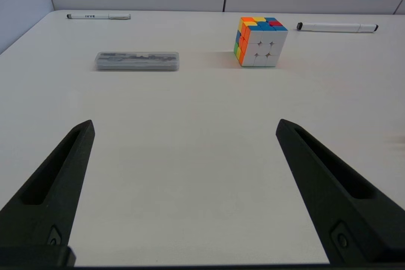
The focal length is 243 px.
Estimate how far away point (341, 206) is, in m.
0.074
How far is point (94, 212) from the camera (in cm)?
19.1
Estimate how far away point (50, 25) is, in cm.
50.9
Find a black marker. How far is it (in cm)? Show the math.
Position in the image: (336, 27)
Endpoints: (296, 26), (376, 29)
Size in the image = sqrt((376 - 296)**2 + (29 - 26)**2) = 80 px
Actual size ~ 15.7 cm
Distance from the camera = focal length * actual size / size in the image = 243 * 15.7 / 80 = 47.7 cm
